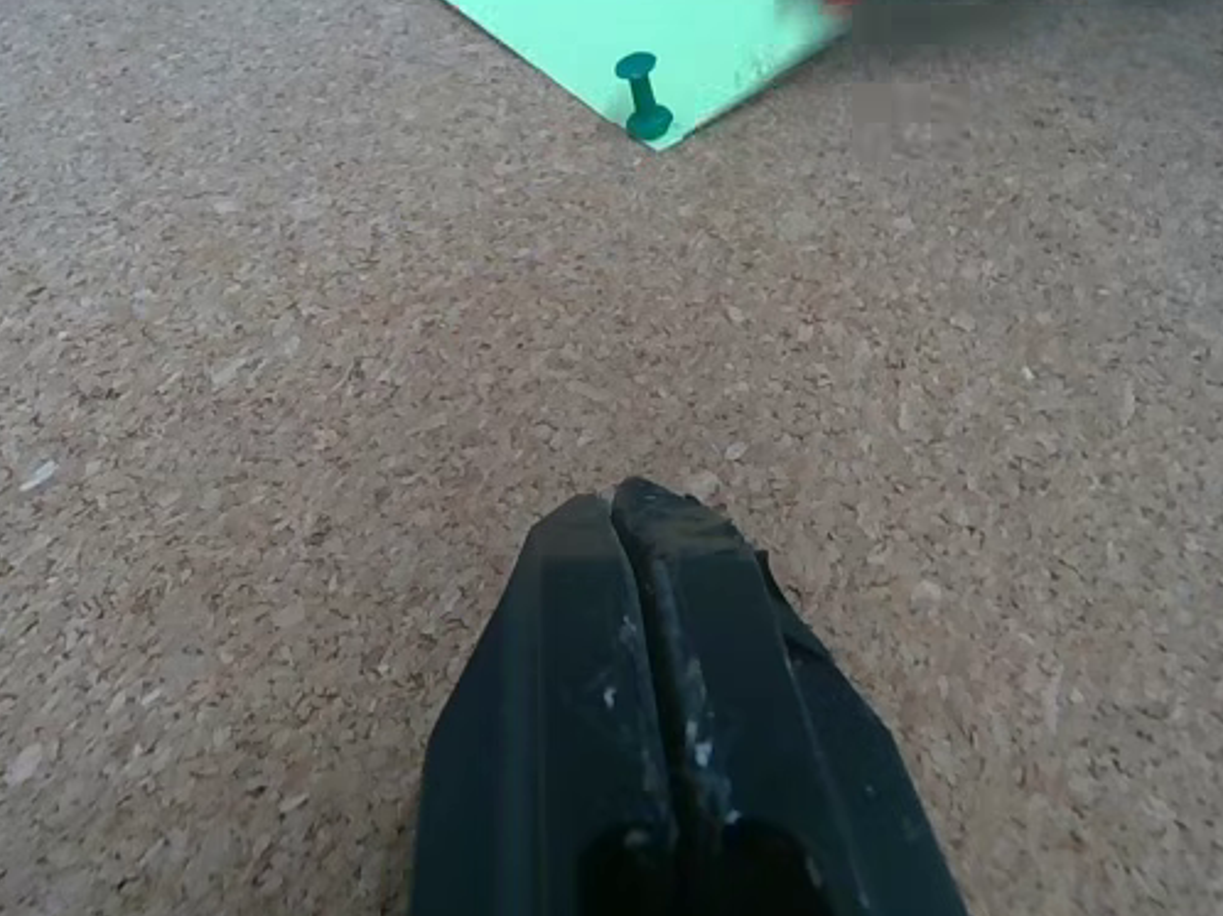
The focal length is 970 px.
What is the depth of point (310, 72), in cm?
17.2
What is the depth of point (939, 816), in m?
0.087
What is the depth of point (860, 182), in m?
0.151
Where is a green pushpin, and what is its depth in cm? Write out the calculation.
Pixel: (649, 124)
Endpoints: (637, 52), (652, 139)
Span in the image = sqrt((652 - 637)^2 + (139 - 52)^2) = 88 px
Actual span: about 1.4 cm
Depth = focal length * actual span / span in the image = 970 * 1.4 / 88 = 15.4 cm
